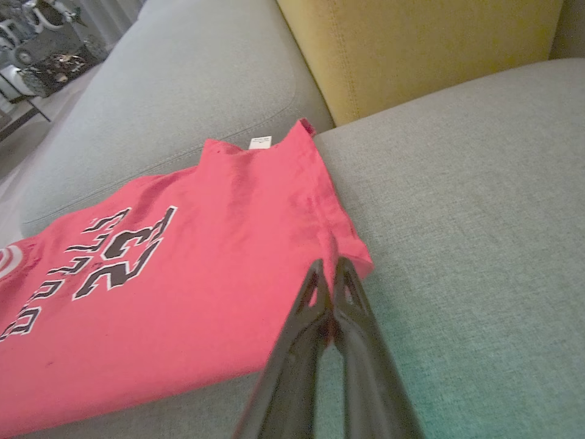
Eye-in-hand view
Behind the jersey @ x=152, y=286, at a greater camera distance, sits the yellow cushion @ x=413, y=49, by 0.142 metres.
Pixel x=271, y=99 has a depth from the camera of 0.477 metres.
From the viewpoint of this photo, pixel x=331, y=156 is 0.282 metres away.
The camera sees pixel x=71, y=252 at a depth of 0.269 metres.
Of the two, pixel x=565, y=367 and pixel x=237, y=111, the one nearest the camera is pixel x=565, y=367.
